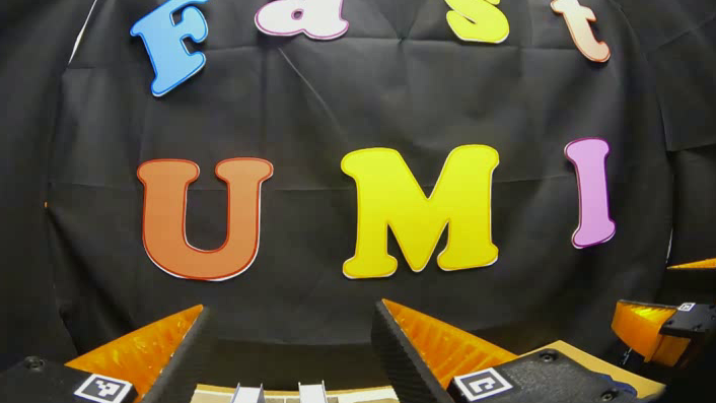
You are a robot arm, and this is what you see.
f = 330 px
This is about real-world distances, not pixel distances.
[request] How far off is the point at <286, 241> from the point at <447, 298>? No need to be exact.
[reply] around 368 mm
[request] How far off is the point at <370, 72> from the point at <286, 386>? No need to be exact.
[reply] around 809 mm
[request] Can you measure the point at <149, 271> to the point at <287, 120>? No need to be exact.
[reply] around 461 mm
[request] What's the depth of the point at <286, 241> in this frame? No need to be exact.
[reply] around 601 mm
